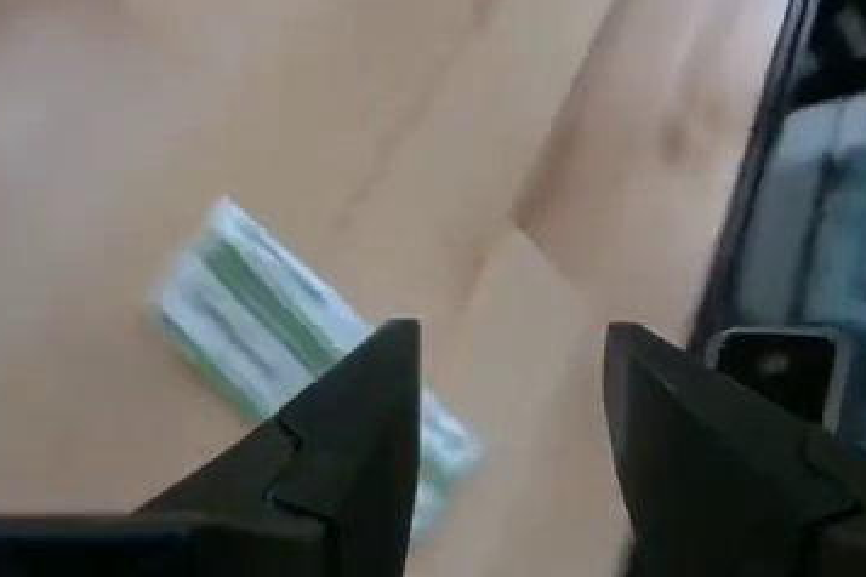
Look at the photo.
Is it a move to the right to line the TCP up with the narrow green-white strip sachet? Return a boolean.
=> False
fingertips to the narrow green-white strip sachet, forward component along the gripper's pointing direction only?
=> Around 5.9 centimeters.
